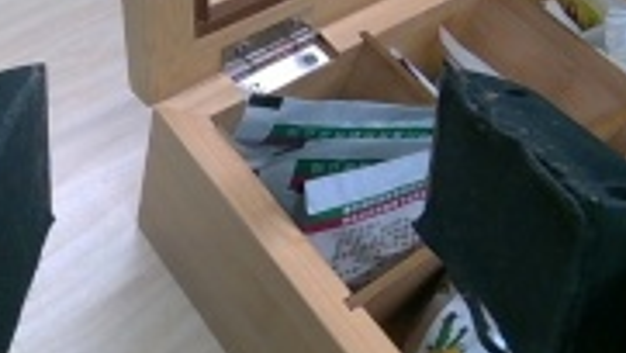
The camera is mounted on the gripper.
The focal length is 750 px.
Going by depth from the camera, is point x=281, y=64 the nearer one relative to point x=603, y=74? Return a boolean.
true
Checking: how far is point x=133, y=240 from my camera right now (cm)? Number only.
27.8
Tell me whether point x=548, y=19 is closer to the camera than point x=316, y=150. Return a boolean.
false
